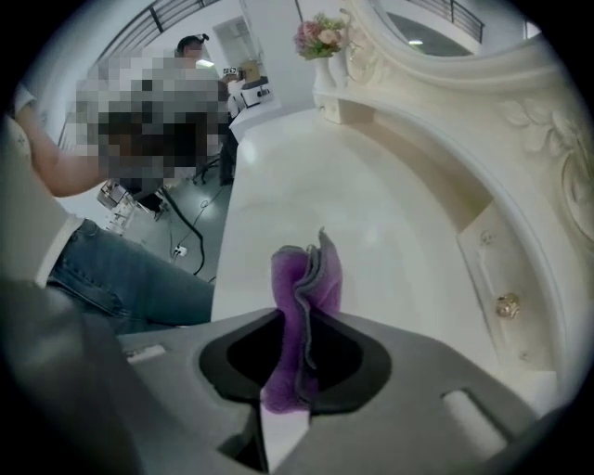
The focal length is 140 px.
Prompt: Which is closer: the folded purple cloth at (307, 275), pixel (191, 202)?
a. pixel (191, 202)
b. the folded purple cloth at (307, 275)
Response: b

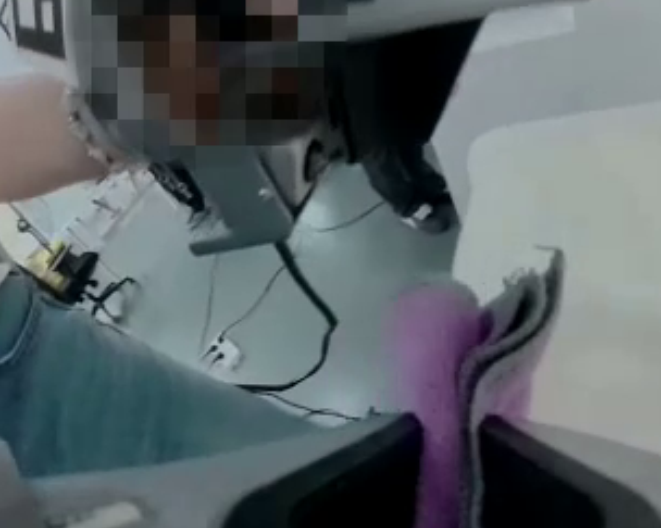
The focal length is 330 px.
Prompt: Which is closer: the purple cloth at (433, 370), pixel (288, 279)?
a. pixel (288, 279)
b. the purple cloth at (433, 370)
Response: b

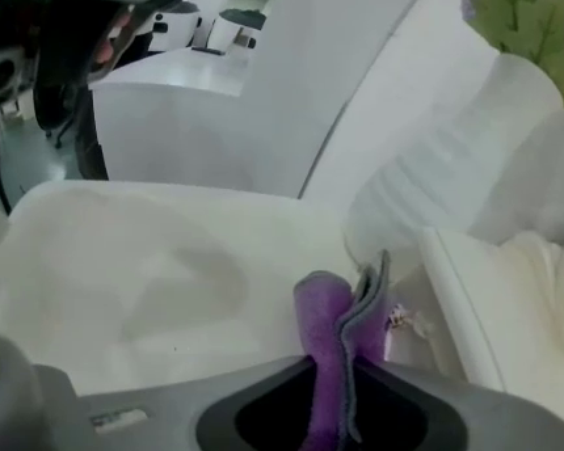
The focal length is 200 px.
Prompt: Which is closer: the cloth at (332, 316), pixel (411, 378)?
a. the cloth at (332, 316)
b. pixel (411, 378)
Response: b

